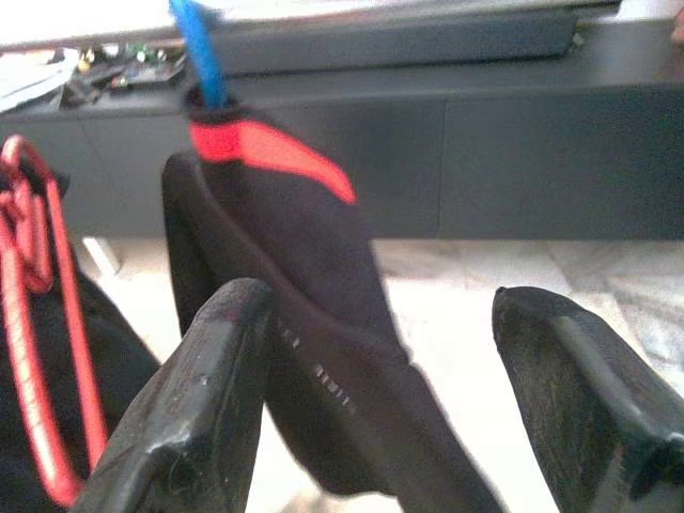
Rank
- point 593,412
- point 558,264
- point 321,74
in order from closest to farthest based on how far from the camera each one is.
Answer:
point 593,412 < point 321,74 < point 558,264

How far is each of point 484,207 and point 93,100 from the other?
82.4cm

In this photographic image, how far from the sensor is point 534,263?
3.770 ft

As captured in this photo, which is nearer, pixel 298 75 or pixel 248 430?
pixel 248 430

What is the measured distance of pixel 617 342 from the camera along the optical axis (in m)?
0.070

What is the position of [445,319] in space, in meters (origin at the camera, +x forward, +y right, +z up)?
(1.042, 0.238, -0.153)

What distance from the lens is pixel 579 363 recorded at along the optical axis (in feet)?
0.221

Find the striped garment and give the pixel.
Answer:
[311, 320]

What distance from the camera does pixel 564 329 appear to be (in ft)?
0.242

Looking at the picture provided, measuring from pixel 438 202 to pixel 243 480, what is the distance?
862 millimetres

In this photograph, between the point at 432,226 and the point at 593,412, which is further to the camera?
the point at 432,226

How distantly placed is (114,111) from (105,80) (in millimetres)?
100

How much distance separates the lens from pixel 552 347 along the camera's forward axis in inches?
2.96

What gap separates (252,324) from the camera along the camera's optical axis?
0.078 meters

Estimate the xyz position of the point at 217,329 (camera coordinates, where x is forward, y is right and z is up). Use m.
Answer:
(0.072, -0.021, -0.012)

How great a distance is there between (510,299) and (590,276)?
1.166 meters

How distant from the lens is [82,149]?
93.1 cm

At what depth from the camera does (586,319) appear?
7.6cm
